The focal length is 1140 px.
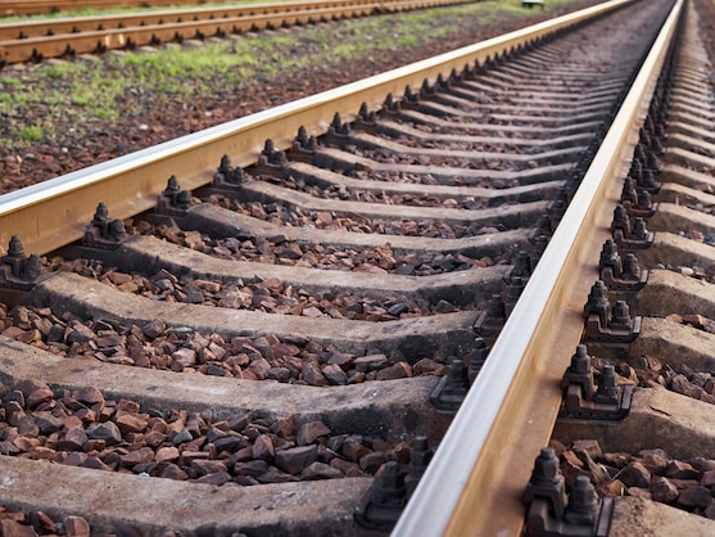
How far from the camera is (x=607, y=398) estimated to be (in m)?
2.79

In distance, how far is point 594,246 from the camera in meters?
4.00

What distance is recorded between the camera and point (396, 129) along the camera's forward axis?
721cm

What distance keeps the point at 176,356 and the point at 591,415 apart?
1.25 m

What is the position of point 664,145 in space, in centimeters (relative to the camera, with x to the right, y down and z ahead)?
(190, -76, 705)

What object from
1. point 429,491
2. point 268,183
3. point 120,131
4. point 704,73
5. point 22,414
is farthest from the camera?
point 704,73

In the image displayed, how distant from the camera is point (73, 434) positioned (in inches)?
112

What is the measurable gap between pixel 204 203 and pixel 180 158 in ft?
1.15

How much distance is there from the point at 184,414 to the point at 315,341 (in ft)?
2.03

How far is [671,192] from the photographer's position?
5636 mm

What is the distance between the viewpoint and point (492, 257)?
4396mm

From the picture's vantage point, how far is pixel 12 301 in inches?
146

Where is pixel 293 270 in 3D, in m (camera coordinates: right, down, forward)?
(-0.23, 0.01, 4.14)

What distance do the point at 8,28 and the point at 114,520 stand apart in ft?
31.2

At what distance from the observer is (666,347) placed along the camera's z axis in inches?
129

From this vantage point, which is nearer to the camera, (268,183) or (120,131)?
(268,183)

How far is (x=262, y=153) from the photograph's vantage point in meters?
5.65

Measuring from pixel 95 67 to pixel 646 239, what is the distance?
24.0ft

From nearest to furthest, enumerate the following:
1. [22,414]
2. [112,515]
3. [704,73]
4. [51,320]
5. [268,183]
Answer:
1. [112,515]
2. [22,414]
3. [51,320]
4. [268,183]
5. [704,73]

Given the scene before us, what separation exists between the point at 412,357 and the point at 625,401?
773 mm

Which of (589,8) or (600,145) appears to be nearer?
(600,145)

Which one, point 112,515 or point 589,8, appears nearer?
point 112,515

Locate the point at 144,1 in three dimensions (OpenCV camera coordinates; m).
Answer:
(-3.29, -4.12, 17.67)
